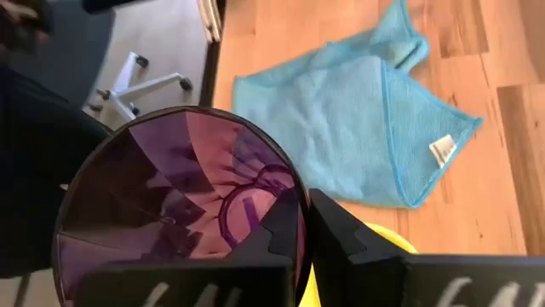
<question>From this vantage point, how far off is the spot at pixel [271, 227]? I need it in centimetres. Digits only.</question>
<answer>7.2</answer>
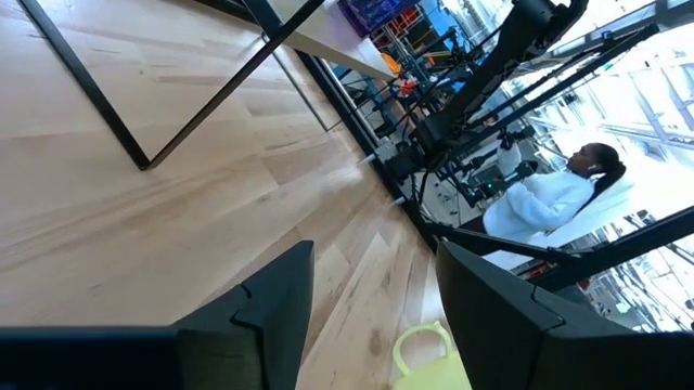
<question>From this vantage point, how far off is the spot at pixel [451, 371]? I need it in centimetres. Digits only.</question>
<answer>31.3</answer>
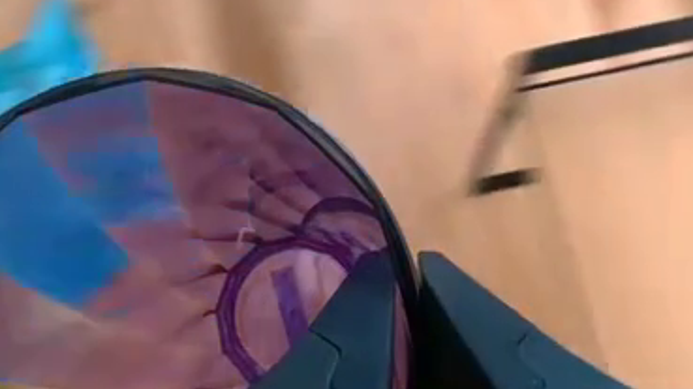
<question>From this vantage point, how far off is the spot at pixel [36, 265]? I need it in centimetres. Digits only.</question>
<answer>13.2</answer>
